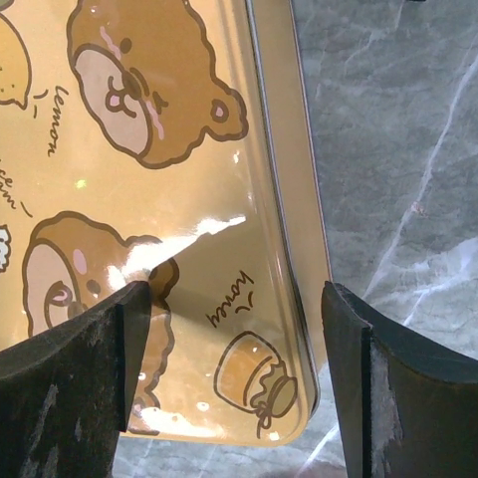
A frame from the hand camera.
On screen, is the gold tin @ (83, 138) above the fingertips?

Yes.

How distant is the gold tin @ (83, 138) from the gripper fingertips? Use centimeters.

About 7.3 cm from the gold tin @ (83, 138).

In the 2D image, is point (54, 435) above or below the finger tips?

Point (54, 435) appears below the finger tips in the 2D image.

